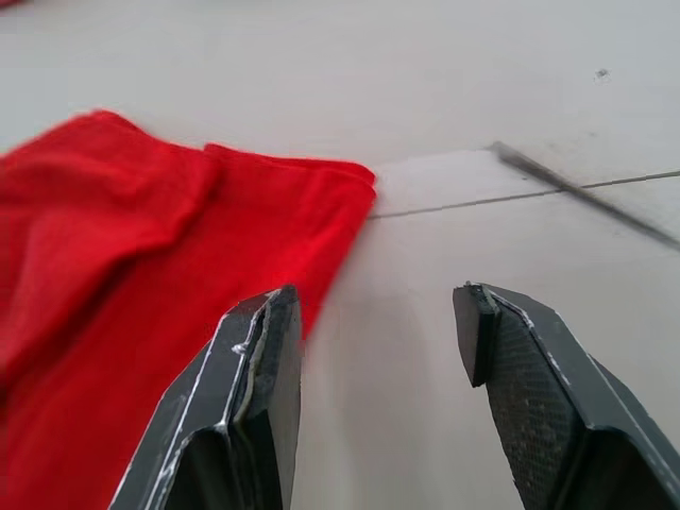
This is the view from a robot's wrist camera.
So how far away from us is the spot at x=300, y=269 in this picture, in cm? ~12.8 centimeters.
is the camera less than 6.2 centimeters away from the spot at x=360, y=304 No.
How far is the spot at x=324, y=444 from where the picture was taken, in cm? ~10.6 centimeters.
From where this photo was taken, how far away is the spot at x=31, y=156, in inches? ~7.0 inches.
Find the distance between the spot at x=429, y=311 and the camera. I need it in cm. ~12.1 centimeters.
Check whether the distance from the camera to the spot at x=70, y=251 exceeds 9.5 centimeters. Yes.
